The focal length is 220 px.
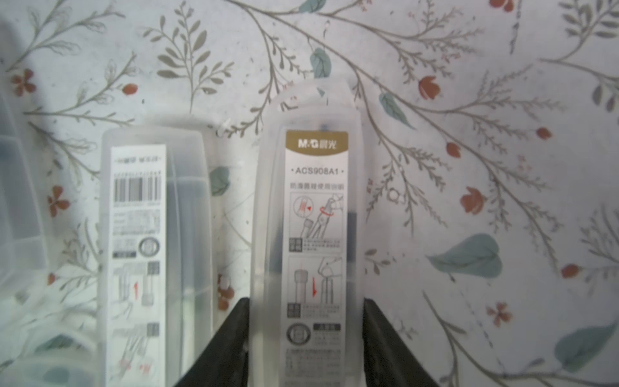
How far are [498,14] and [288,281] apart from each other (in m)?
0.160

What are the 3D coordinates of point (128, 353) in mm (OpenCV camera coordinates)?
(-73, 62, 88)

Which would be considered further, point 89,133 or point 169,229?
point 89,133

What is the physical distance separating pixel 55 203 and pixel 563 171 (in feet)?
0.826

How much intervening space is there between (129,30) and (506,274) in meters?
0.222

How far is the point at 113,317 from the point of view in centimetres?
8.9

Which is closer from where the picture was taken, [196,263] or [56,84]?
[196,263]

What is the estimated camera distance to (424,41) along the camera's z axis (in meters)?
0.111

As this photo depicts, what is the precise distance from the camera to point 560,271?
101 millimetres

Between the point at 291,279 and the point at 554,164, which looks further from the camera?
the point at 554,164

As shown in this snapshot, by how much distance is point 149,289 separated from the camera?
0.088 m

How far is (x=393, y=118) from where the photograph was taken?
108mm

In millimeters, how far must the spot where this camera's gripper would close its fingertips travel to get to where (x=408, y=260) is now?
52

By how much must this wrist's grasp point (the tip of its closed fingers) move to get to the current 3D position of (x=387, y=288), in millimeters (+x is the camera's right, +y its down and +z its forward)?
(37, -7, 7)

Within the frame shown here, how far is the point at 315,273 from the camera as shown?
0.082 m

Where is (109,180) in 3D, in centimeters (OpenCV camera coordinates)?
(-8.4, -0.4, 9.2)

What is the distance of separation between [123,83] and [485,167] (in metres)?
0.188

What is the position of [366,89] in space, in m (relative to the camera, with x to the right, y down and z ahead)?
(0.030, -0.047, 0.109)

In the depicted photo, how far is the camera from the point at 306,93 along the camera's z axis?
0.361ft

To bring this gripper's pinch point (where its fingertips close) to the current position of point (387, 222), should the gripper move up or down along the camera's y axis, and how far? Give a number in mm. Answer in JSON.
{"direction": "up", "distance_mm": 36}

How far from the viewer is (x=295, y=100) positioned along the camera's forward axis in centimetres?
11.0

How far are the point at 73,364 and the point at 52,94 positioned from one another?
0.417 ft

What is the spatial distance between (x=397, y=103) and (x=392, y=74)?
0.047 ft

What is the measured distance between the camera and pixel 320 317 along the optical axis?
0.081 meters

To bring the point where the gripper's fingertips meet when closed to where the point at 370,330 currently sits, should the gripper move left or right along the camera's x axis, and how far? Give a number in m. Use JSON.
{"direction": "right", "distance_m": 0.024}
